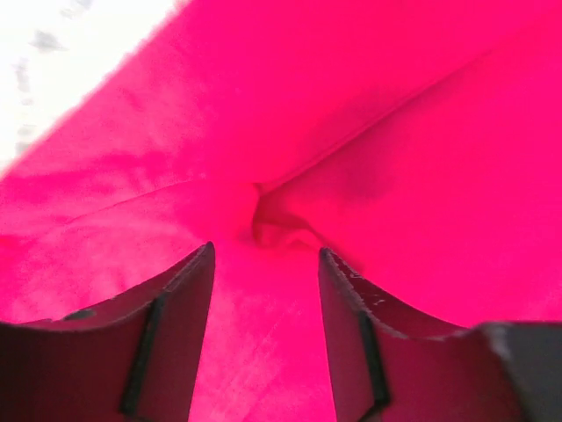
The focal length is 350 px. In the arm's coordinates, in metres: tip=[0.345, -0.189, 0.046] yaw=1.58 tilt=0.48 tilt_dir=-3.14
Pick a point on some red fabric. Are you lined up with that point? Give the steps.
Red fabric: pixel (385, 132)
Where the gripper would land: (269, 222)
Error right in the image ~ 0.054 m
Error up in the image ~ 0.047 m
Image right, in the arm's axes = (cos(yaw), sin(yaw)) = (cos(1.58), sin(1.58)) = (-0.009, 1.000)
Image up, in the arm's axes = (-sin(yaw), cos(yaw)) = (-1.000, -0.009)
Move = error right * image right + error up * image up = 0.054 * (-0.009, 1.000) + 0.047 * (-1.000, -0.009) = (-0.047, 0.054) m
Goal = tip + move = (0.345, -0.189) + (-0.047, 0.054) = (0.298, -0.135) m
Length of the move = sqrt((-0.047)**2 + 0.054**2) = 0.072 m
Lined up (within 0.02 m)? 0.072 >= 0.02, so no
